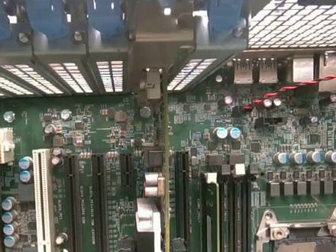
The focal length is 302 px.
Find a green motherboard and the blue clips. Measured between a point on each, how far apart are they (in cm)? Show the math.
Green motherboard: pixel (103, 123), depth ≈ 22.3 cm
Blue clips: pixel (42, 9), depth ≈ 9.9 cm
Gap across the image ≈ 2.5 cm
Depth gap = 22.3 - 9.9 = 12.4 cm
Straight-line distance = √(gap across the image² + depth gap²) = √(2.5² + 12.4²) = 12.6 cm
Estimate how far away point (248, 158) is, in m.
0.23
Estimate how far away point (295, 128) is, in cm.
22.8
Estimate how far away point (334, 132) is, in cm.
22.9
